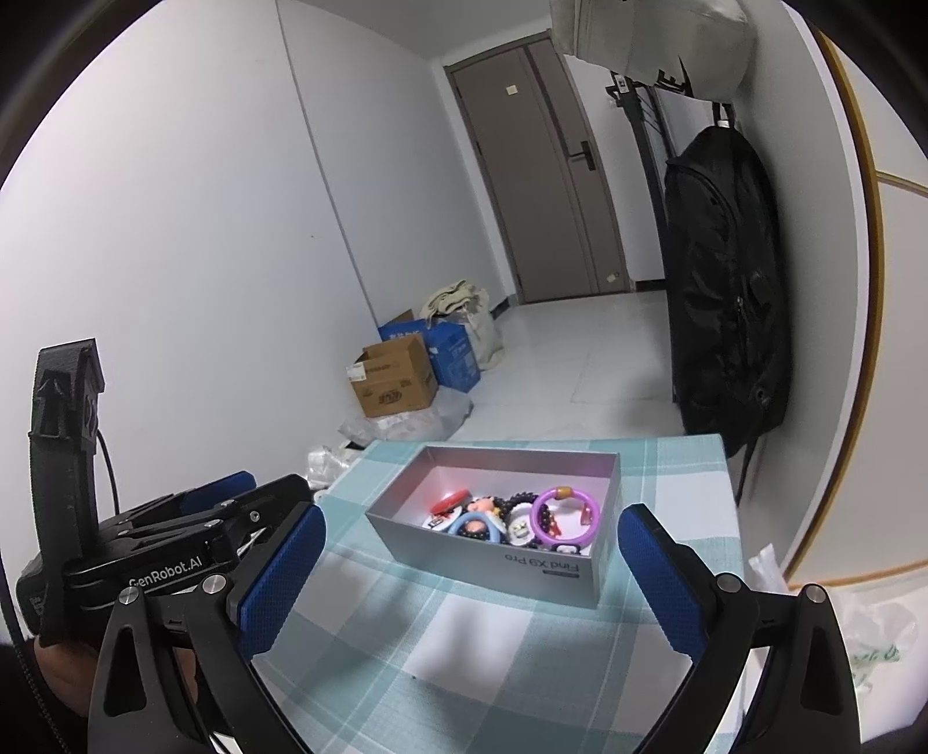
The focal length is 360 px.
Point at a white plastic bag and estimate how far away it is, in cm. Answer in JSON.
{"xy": [436, 422], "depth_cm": 122.7}
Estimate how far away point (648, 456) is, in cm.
31.7
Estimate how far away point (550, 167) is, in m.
2.017
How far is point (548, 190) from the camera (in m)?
2.120
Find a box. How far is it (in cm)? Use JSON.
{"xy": [536, 574], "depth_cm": 20.6}
